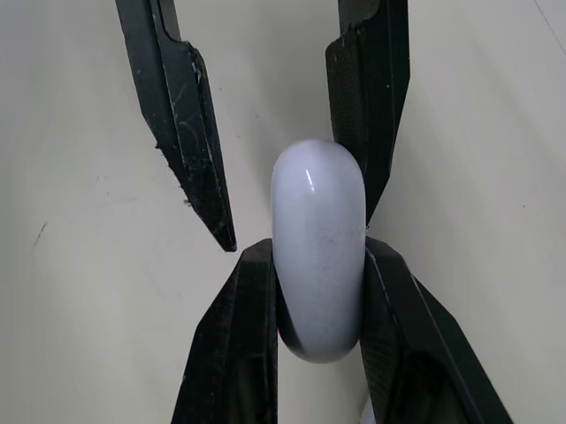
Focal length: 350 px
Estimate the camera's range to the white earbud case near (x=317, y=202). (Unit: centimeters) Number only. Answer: 6.8
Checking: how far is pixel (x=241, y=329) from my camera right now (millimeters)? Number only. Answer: 62
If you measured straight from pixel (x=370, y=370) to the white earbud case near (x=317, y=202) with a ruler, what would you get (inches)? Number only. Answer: 1.4
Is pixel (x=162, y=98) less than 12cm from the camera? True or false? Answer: true
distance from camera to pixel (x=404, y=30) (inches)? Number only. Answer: 3.0
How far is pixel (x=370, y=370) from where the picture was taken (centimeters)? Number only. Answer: 7.0
